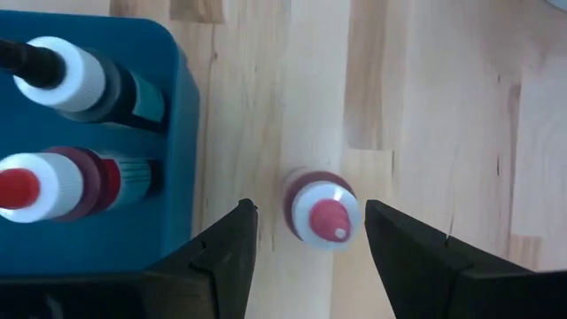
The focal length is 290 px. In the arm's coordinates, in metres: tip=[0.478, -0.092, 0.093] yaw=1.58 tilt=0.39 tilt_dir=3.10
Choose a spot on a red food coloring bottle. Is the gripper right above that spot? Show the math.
Red food coloring bottle: at (322, 217)
Going straight down, the gripper lands at: (312, 209)
Error right in the picture ≈ 0.004 m
Error up in the picture ≈ -0.003 m
Picture right, in the arm's axes = (cos(yaw), sin(yaw)) = (cos(1.58), sin(1.58)) = (-0.009, 1.000)
Picture up, in the arm's axes = (-sin(yaw), cos(yaw)) = (-1.000, -0.009)
Move = error right · picture right + error up · picture up = 0.004 · (-0.009, 1.000) + (-0.003) · (-1.000, -0.009) = (0.003, 0.004) m
Target = tip + move = (0.478, -0.092) + (0.003, 0.004) = (0.481, -0.088) m
Length of the move = √(0.003² + 0.004²) = 0.005 m
Lined up (within 0.02 m)? 0.005 < 0.02, so yes
